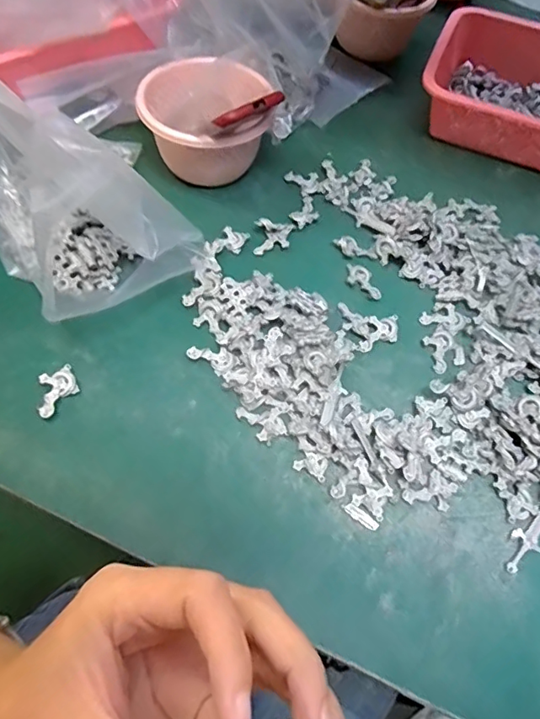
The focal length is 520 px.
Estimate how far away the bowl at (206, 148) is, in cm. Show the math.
Endpoints: (136, 90), (274, 90)
True span ≈ 15.5 cm
Span in the image = 274 - 136 = 138 px
Depth = focal length · true span / span in the image = 520 · 15.5 / 138 = 58.4 cm
